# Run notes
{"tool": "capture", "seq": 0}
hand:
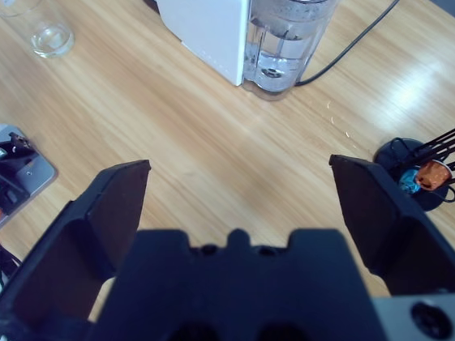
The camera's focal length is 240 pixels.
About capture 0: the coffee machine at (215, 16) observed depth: 29 cm
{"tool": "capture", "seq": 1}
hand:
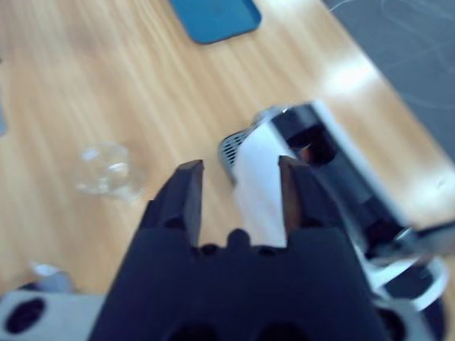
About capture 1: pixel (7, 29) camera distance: 48 cm
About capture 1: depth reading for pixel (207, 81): 48 cm
